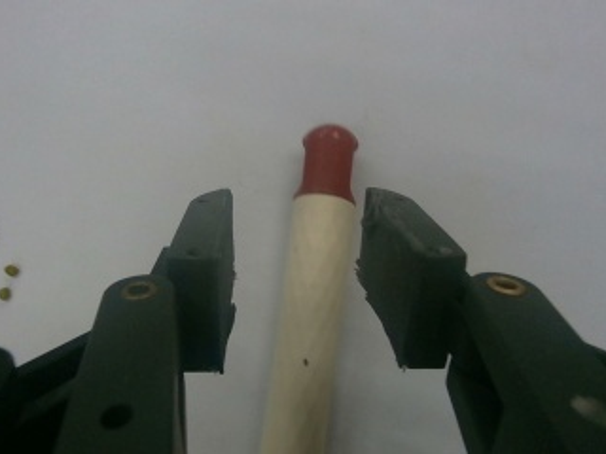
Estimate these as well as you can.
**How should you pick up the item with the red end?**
Close both jaws gently around it

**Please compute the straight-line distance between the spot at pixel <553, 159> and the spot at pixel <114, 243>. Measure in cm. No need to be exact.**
18

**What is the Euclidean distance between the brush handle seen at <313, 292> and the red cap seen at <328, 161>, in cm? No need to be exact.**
5

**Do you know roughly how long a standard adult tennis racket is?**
About 69 cm (27 inches)

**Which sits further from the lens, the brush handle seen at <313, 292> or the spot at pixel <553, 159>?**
spot at pixel <553, 159>

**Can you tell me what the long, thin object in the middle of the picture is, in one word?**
Stick

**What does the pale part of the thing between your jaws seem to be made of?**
Probably wood

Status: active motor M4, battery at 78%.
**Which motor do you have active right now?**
My active motor is M4.

